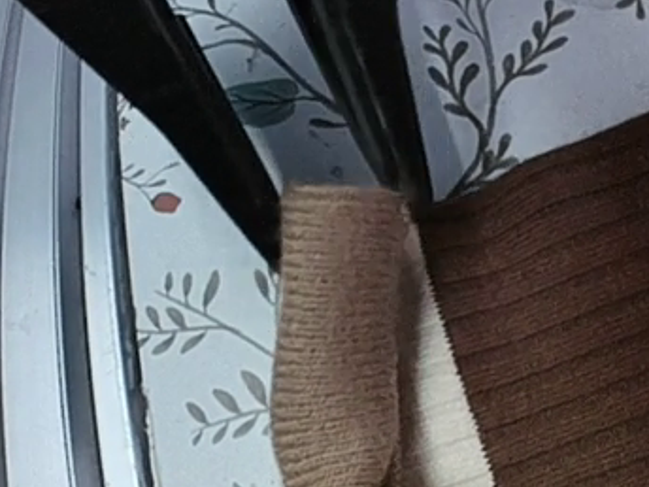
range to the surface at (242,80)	16.3 centimeters
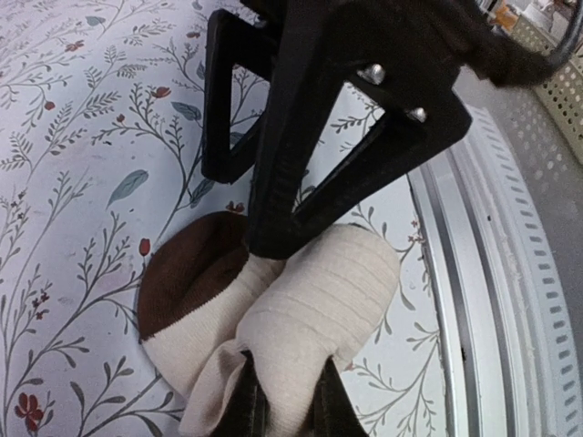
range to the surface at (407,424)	10.8 centimeters
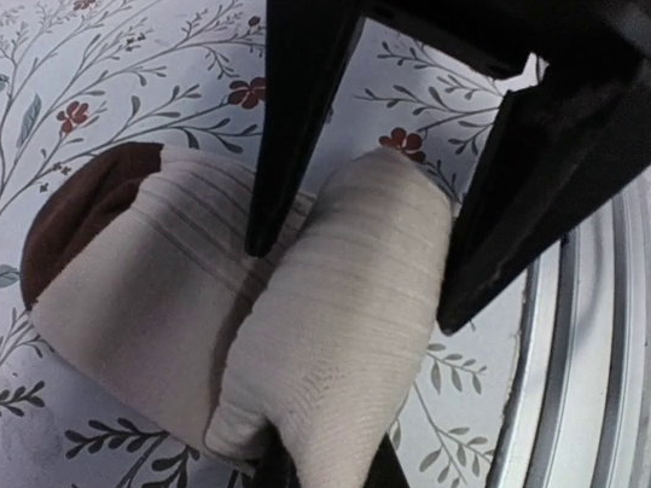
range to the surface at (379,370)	7.6 centimeters
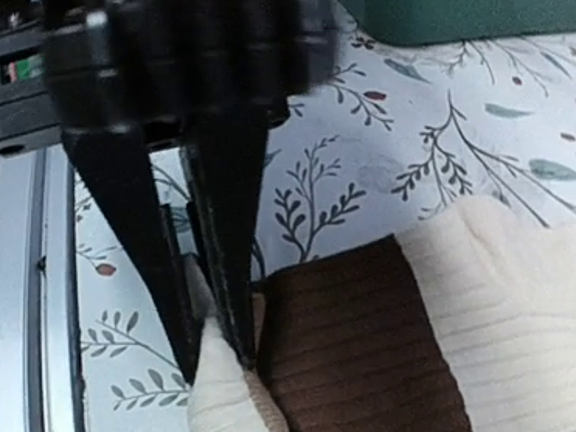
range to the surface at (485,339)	16.7 centimeters
